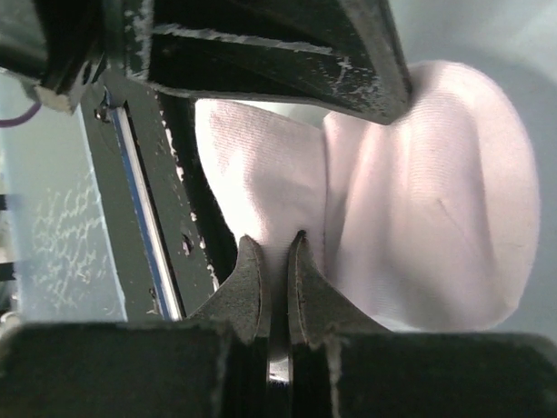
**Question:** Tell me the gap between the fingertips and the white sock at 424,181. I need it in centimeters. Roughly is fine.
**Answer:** About 6 centimeters.

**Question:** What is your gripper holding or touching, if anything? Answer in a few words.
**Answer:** A soft, pale pinkish-white fabric item

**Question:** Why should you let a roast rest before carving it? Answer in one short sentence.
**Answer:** Resting helps the meat keep its juices when it is cut.

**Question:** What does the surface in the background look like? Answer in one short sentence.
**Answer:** It is a smooth, pale grey-blue surface, with a worn dark panel on the left.

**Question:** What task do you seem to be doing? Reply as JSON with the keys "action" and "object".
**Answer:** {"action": "gripping or handling", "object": "pale pinkish-white cloth"}

